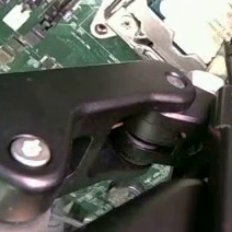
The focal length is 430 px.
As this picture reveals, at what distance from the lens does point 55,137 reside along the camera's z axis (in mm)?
80

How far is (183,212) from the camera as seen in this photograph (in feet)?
0.258

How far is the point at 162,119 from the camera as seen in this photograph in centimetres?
10.8

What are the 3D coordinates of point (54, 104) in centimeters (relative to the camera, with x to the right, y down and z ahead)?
(-1.1, -0.2, 8.7)

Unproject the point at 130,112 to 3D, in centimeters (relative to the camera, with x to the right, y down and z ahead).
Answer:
(0.4, -0.1, 10.2)

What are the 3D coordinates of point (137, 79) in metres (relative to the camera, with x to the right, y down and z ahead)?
(0.005, -0.009, 0.107)

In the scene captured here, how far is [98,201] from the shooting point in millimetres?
266

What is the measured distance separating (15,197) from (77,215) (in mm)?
229

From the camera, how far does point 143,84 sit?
10.5 centimetres

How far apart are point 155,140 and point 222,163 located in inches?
1.14

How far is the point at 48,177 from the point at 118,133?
4.2cm

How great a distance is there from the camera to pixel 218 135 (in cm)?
9.7

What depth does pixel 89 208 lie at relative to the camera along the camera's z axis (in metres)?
0.270

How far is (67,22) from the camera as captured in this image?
0.199 meters

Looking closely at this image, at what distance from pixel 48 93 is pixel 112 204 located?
0.182 meters

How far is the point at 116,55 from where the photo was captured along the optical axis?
8.08 inches

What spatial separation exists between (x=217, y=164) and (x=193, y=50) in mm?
111
